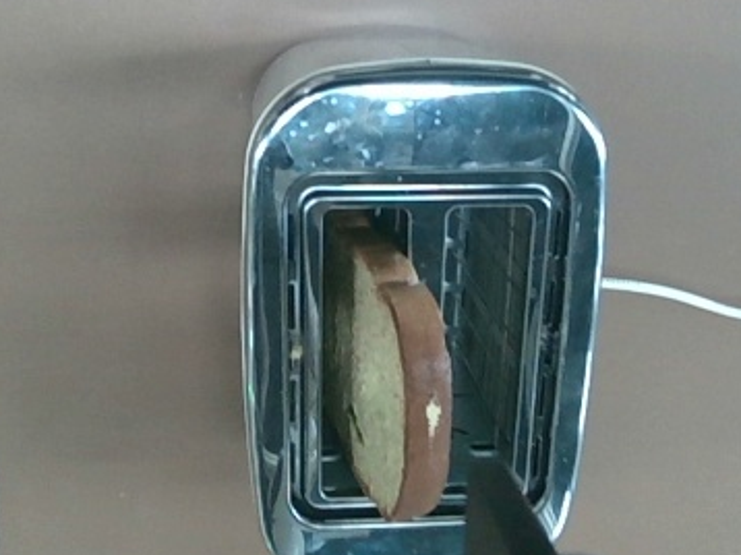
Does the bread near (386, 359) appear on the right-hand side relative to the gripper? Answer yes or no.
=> Yes.
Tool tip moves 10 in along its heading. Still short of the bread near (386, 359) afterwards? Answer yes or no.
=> No.
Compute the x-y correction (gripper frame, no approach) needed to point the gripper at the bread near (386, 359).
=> 1.9 in to the right and 1.0 in down.
